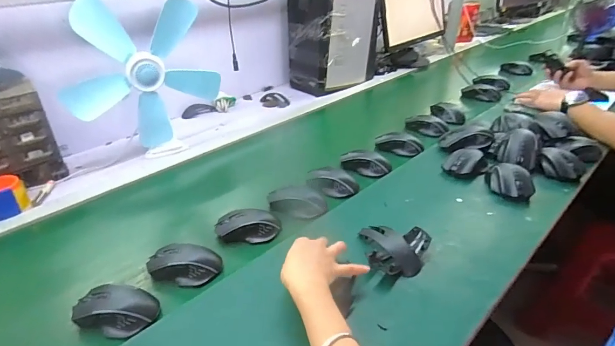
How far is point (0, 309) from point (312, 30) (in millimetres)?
1089

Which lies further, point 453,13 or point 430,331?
point 453,13

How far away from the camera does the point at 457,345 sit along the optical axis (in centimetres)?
45.9

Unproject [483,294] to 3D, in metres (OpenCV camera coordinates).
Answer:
(0.248, 0.173, 0.541)

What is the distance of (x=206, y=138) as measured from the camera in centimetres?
97.5

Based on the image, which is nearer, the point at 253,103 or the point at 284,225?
the point at 284,225

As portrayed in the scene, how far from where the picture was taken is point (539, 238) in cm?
64.3

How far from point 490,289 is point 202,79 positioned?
737 millimetres

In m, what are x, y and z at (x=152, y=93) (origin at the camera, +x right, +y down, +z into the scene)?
(-0.367, -0.189, 0.827)

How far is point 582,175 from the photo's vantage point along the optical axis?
0.799 metres

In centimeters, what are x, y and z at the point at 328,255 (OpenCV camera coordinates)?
(2.8, 11.5, 51.2)

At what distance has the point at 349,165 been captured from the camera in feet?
2.823

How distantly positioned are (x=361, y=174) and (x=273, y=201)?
252 mm

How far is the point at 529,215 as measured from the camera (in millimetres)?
699

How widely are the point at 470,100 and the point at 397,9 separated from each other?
494mm

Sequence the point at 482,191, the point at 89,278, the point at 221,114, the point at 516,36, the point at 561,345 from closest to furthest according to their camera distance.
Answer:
the point at 89,278 < the point at 482,191 < the point at 221,114 < the point at 561,345 < the point at 516,36

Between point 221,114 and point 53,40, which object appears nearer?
point 53,40

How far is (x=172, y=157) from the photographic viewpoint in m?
0.886

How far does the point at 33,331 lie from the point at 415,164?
77.8cm

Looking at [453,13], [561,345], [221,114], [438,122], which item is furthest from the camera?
[453,13]

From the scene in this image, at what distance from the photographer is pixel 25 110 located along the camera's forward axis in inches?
27.80

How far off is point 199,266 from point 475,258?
17.46 inches

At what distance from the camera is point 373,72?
148.3 cm
